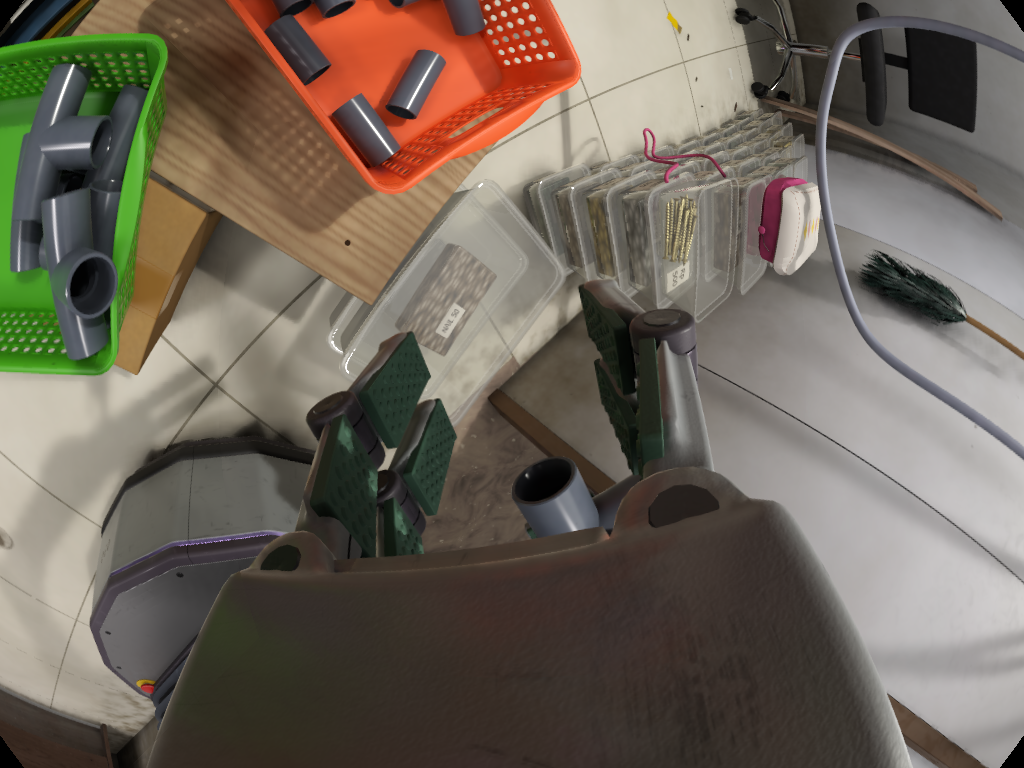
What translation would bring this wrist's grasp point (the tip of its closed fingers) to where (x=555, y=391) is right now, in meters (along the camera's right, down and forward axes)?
(0.081, 0.013, 0.567)

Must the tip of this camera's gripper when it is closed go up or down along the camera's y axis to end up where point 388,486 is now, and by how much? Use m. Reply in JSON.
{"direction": "down", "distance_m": 0.030}

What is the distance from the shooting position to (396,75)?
25.4 cm

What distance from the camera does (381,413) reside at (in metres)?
0.100

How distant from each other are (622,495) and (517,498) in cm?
6.5

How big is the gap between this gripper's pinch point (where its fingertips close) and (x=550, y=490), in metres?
0.116

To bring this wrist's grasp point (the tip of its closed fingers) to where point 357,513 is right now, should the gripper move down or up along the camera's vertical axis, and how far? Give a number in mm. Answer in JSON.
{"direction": "down", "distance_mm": 26}

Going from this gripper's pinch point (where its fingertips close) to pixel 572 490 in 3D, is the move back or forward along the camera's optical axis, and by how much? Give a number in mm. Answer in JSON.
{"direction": "forward", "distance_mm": 57}

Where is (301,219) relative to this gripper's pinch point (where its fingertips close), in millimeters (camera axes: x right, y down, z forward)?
(-190, -150, 149)

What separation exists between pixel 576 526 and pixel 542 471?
40 mm

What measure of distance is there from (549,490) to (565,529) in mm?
36

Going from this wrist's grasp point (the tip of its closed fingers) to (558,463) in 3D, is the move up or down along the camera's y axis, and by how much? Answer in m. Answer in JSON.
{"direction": "down", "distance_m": 0.045}

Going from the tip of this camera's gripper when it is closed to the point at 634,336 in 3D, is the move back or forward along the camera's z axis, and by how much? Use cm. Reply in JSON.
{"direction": "back", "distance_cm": 4.7}

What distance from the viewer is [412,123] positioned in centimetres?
28.9

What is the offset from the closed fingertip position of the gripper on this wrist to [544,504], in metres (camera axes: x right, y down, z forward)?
(0.017, 0.060, 0.054)

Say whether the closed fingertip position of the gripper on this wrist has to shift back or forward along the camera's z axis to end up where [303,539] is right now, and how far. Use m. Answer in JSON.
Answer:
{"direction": "back", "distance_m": 0.081}

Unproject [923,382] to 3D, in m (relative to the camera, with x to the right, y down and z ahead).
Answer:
(0.593, -0.002, 0.302)

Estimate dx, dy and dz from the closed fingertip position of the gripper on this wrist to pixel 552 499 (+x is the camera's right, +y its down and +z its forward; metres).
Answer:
(0.021, 0.057, 0.053)

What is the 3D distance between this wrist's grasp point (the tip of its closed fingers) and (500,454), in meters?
0.750

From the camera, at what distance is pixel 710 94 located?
727 millimetres
